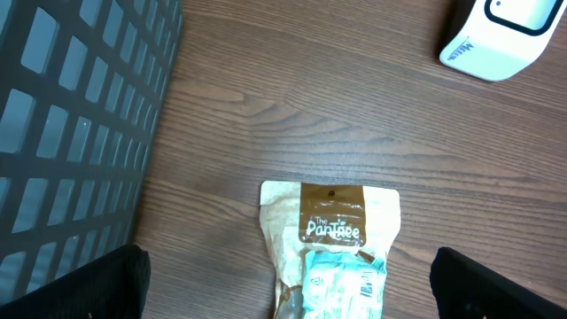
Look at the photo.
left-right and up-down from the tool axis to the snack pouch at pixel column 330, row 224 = Right 1.9 inches / down 4.6 inches
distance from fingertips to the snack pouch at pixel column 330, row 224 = 8.2 inches
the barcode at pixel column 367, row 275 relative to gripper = Right 3.1 inches / down 5.7 inches / forward 4.9 inches
